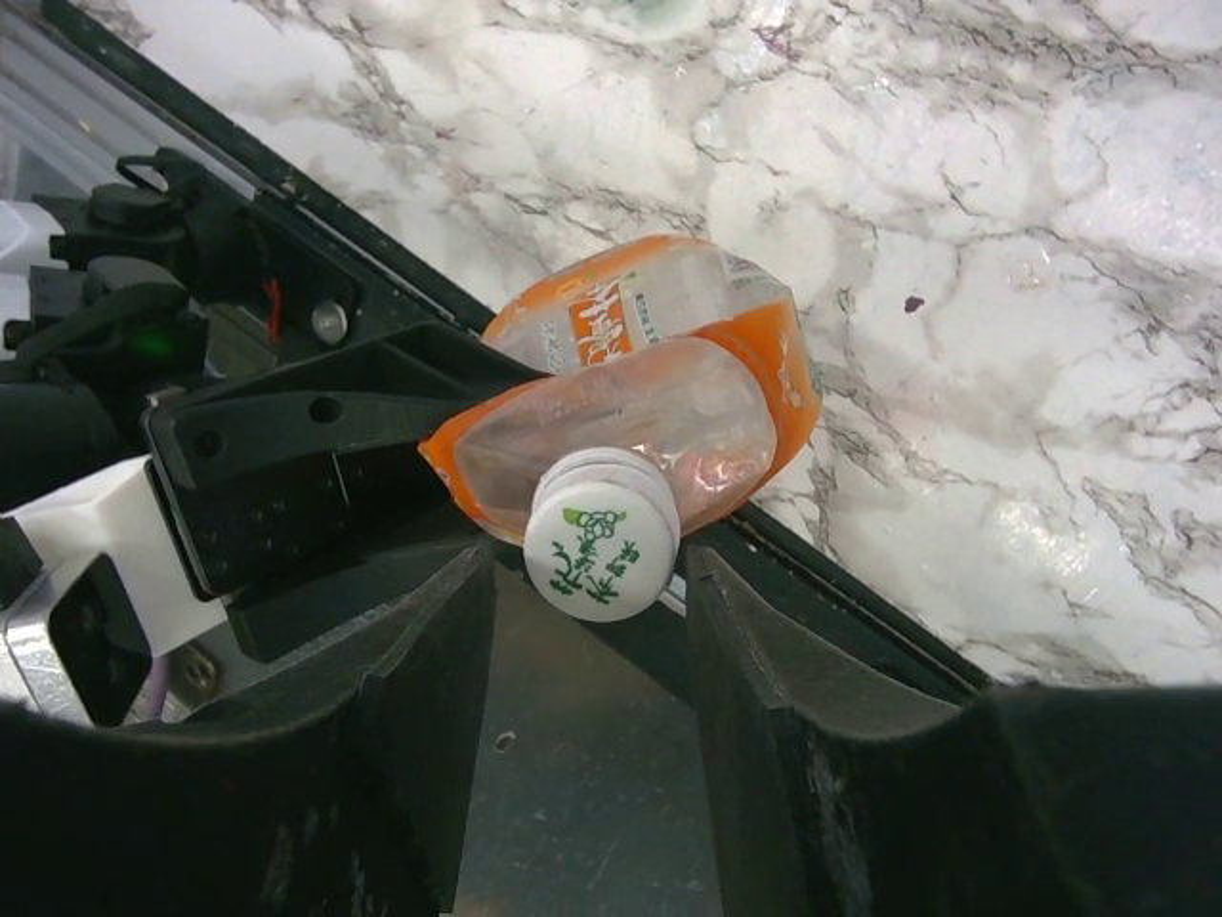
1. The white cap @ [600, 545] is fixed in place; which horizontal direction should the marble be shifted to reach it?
Left
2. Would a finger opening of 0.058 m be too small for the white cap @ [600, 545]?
No
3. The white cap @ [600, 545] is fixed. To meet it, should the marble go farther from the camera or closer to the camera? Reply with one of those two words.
Closer
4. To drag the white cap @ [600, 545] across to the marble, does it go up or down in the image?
Up
